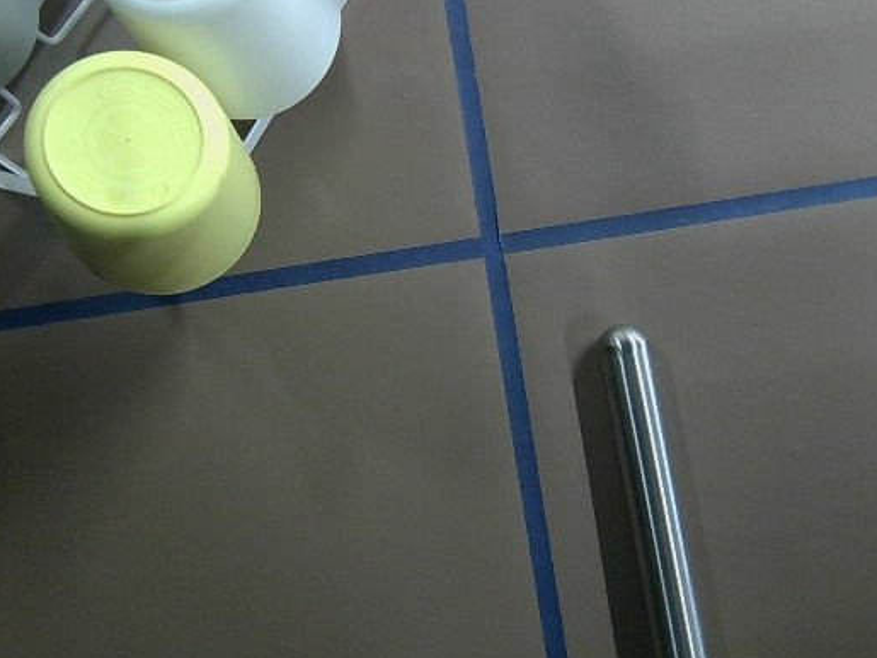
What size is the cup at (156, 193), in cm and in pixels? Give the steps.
Real size ≈ 8.8 cm
Edge pixels: (71, 65), (213, 278)
Apparent size = √((213 − 71)² + (278 − 65)²) = 256 px
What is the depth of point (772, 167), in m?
0.383
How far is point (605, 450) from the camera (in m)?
0.377
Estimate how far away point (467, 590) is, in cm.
37.4
